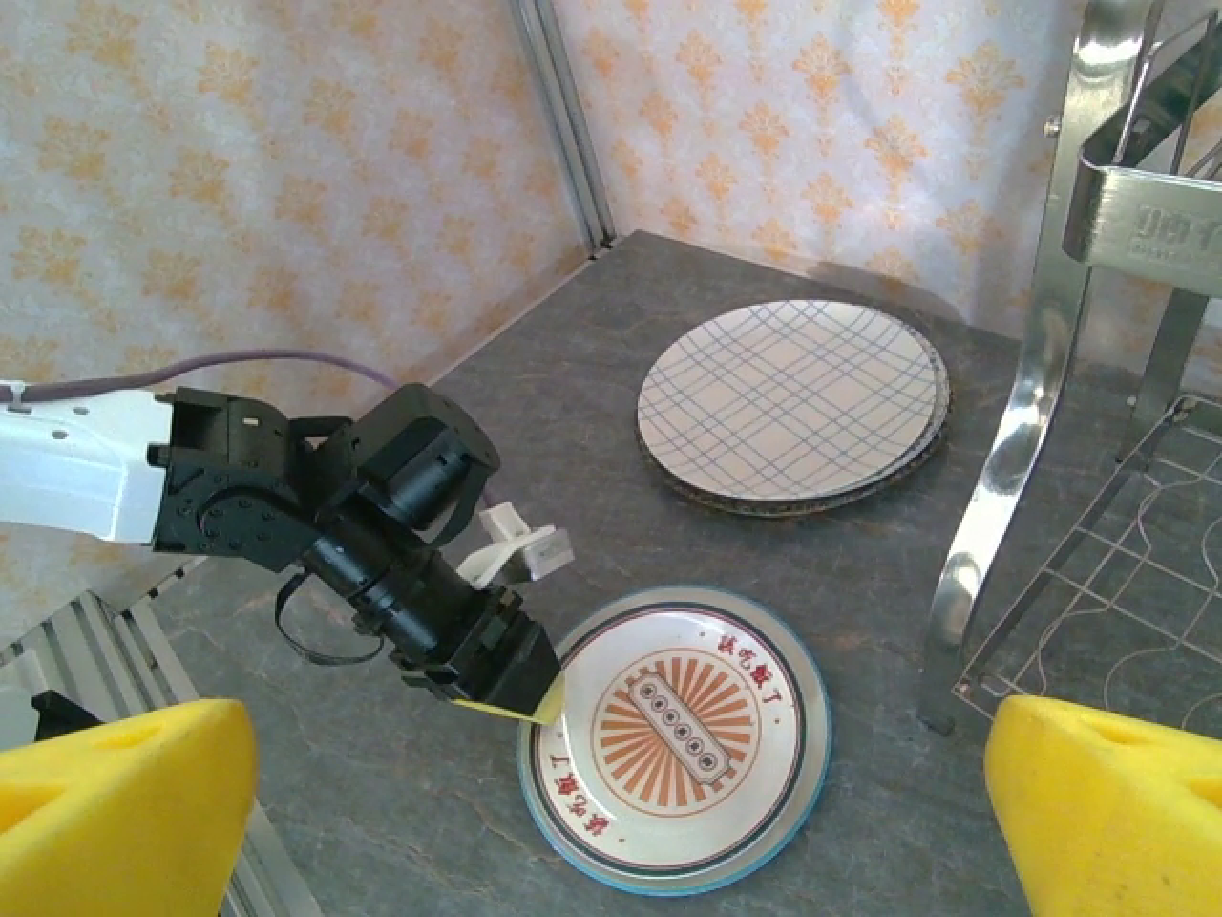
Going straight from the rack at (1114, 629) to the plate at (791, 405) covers 0.292 metres.
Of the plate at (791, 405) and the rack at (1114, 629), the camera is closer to the rack.
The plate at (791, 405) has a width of 0.260 metres.
